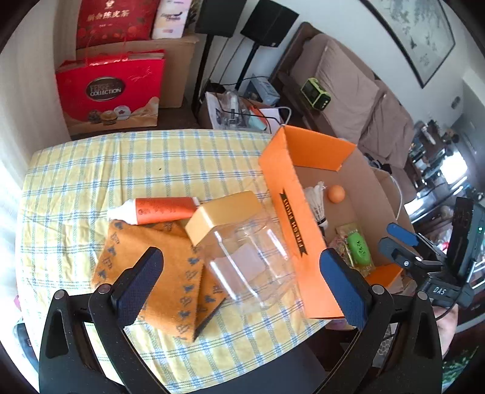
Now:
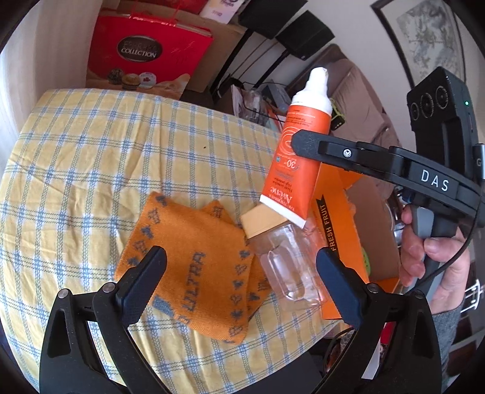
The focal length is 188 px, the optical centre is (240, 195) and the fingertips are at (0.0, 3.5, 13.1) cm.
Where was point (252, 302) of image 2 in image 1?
[208, 303]
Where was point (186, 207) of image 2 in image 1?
[137, 227]
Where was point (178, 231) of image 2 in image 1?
[133, 247]
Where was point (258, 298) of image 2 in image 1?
[214, 300]
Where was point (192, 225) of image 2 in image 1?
[143, 241]
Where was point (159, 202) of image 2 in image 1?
[117, 227]
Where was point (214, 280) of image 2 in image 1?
[164, 285]
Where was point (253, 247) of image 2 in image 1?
[201, 253]
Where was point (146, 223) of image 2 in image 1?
[111, 244]
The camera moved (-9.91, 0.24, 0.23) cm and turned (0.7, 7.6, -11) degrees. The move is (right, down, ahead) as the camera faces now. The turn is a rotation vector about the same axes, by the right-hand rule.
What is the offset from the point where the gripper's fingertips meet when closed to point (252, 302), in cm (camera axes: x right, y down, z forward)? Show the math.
In image 1: (208, 303)
Lens distortion: too large to triangulate
Depth ≈ 17.8 cm
Right of the camera ≈ 1.2 cm
Down from the camera ≈ 11.4 cm
Offset = (right, down, depth) - fingertips = (1.2, 11.4, 17.8) - (0.0, 3.5, 13.1) = (1.2, 7.9, 4.7) cm
Would the fingertips close on that exact spot? no
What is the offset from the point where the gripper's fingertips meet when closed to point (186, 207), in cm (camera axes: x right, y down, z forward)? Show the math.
In image 1: (137, 227)
Lens distortion: too large to triangulate
Depth ≈ 17.7 cm
Right of the camera ≈ -5.3 cm
Down from the camera ≈ 1.2 cm
Offset = (right, down, depth) - fingertips = (-5.3, 1.2, 17.7) - (0.0, 3.5, 13.1) = (-5.3, -2.3, 4.6) cm
Would the fingertips close on that exact spot? no
